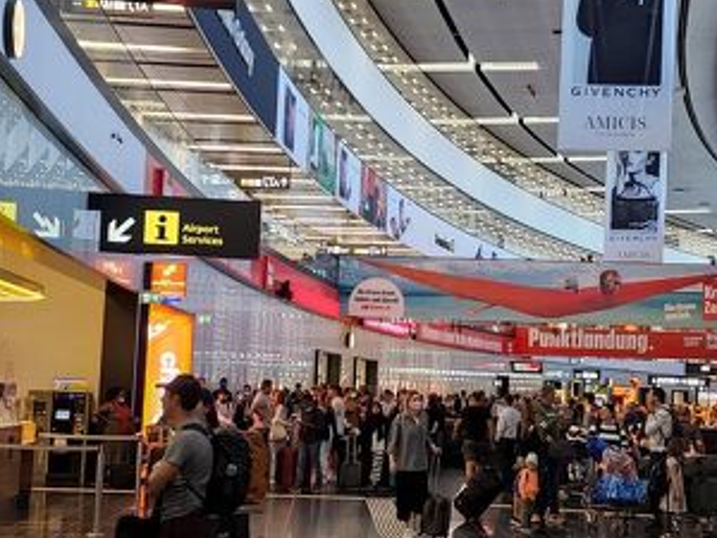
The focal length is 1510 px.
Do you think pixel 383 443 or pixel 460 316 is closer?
pixel 383 443

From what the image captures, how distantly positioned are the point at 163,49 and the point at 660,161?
1621 centimetres

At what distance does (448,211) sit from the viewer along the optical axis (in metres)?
52.8

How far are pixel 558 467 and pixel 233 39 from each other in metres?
6.85

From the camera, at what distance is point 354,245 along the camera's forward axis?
135 ft

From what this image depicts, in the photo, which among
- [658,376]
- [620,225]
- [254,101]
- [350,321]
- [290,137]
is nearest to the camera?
[254,101]

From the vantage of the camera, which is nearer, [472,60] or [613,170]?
[613,170]

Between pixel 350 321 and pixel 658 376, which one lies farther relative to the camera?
pixel 658 376

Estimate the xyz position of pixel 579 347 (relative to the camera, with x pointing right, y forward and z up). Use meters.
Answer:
(5.48, 37.16, -1.96)

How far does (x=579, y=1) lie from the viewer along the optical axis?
17.9 metres

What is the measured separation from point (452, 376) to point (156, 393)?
30653 millimetres

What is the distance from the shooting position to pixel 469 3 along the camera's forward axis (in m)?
34.8

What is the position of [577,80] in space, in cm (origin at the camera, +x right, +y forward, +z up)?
(255, 1752, 220)

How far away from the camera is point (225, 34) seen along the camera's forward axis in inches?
735

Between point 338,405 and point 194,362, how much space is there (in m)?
2.42

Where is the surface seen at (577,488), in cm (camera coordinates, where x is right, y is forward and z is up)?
(315, 2156, -317)

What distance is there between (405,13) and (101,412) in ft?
61.8

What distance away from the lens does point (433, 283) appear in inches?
1327

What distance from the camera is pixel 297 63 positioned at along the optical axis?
2889 centimetres

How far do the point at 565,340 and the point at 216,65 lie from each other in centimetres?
2054

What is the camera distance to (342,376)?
41329mm

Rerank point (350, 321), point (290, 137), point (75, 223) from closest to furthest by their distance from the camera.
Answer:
1. point (75, 223)
2. point (290, 137)
3. point (350, 321)

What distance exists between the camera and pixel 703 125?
47.2 m
